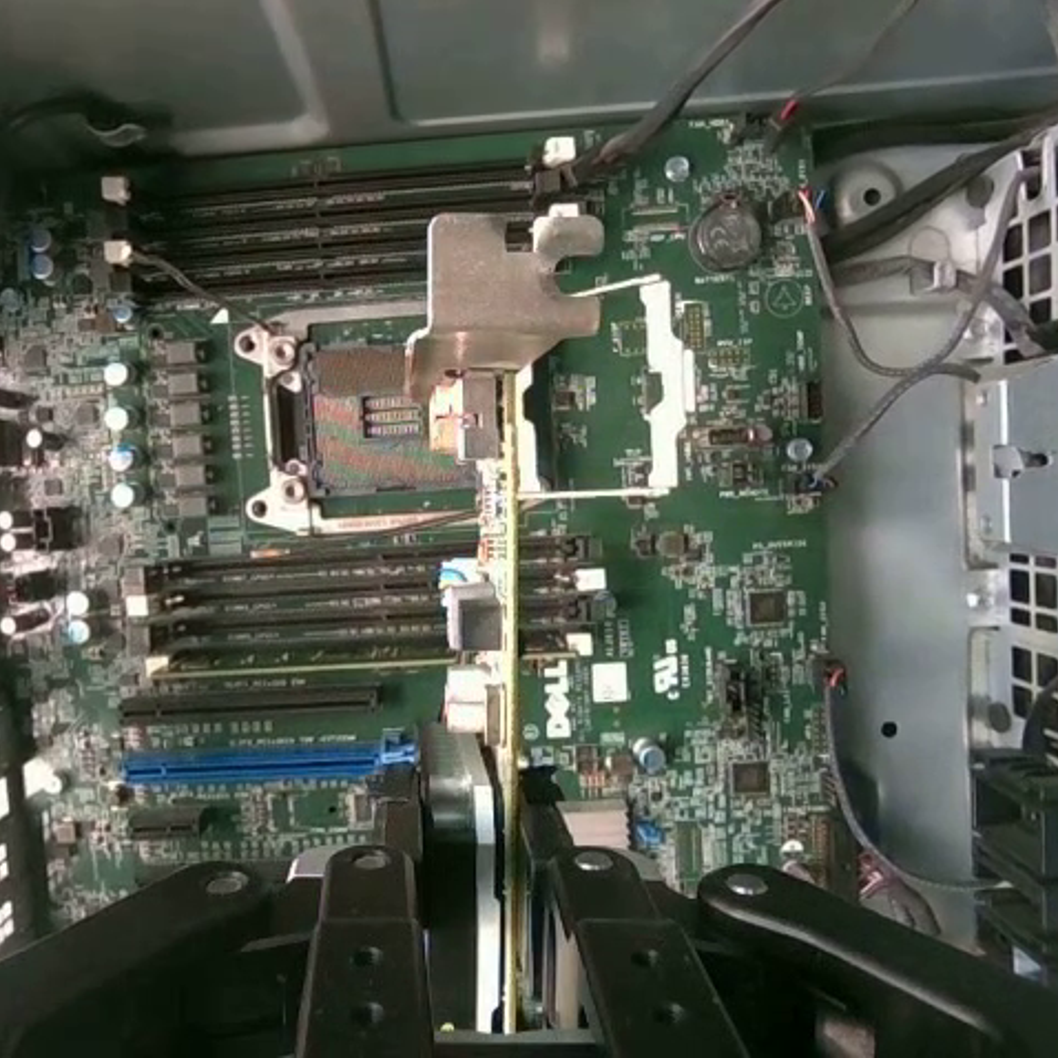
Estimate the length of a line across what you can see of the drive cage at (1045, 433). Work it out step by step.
True size ≈ 4.7 cm
Opposite edges: (1045, 359), (1045, 556)
Size in pixels = 556 - 359 = 197 px
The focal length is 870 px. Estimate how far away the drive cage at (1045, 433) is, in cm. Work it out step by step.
Depth = focal length · true size / size in pixels = 870 · 4.7 / 197 = 20.8 cm
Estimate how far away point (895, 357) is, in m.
0.301
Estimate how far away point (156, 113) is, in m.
0.271
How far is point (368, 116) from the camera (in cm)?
27.4
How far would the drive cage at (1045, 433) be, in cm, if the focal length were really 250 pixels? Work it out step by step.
Depth = focal length · true size / size in pixels = 250 · 4.7 / 197 = 6.0 cm
